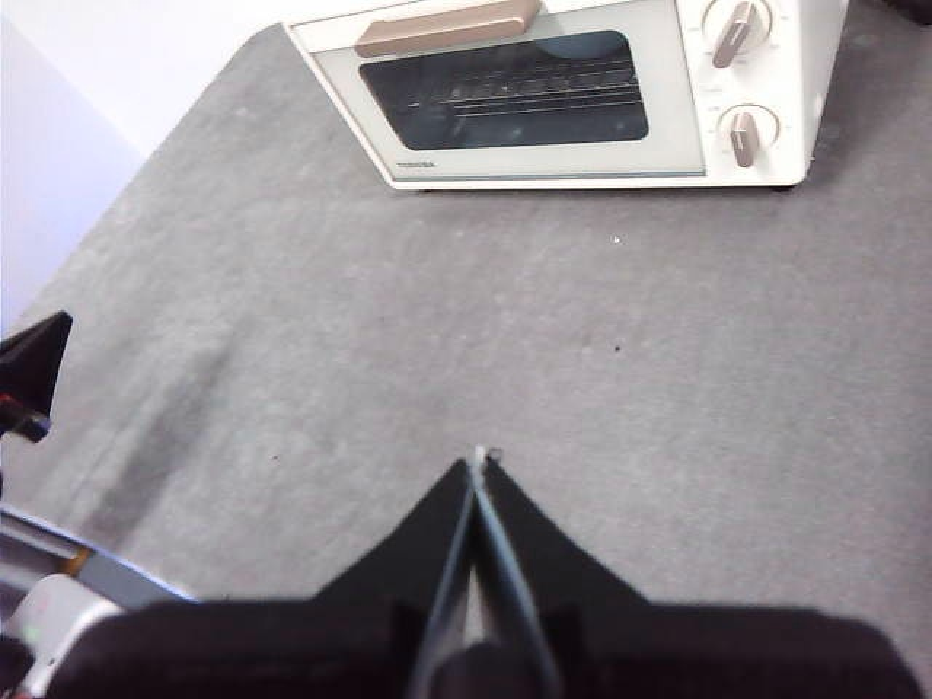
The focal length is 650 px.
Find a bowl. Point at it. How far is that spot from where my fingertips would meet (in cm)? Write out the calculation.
Where the fingertips would meet: pixel (477, 474), depth ≈ 13.4 cm
Bowl: pixel (578, 45), depth ≈ 42.7 cm
Ahead = object depth - fingertip depth = 42.7 - 13.4 = 29.3 cm
Right of the fingertips ≈ 6.6 cm
Down from the fingertips ≈ -22.1 cm
Distance = √(ahead² + right² + down²) = √(29.3² + 6.6² + (-22.1)²) = 37.3 cm
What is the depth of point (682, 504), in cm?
38.8
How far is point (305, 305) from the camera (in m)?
0.627
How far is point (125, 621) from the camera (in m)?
0.055
